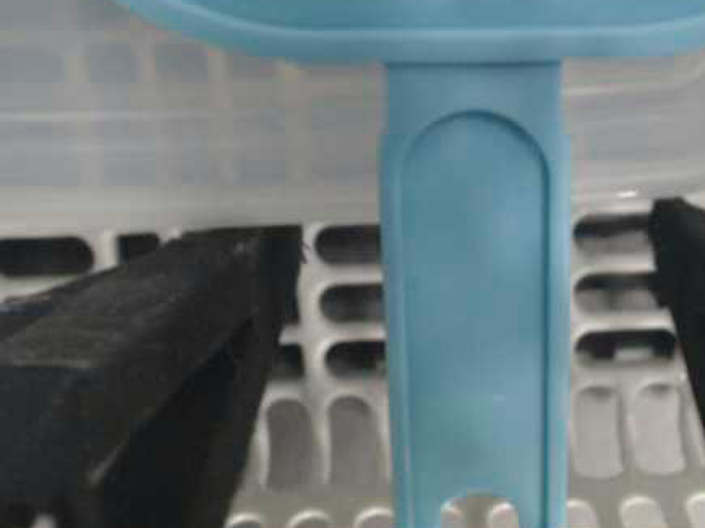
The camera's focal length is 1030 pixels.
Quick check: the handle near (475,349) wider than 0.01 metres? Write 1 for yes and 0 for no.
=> 1
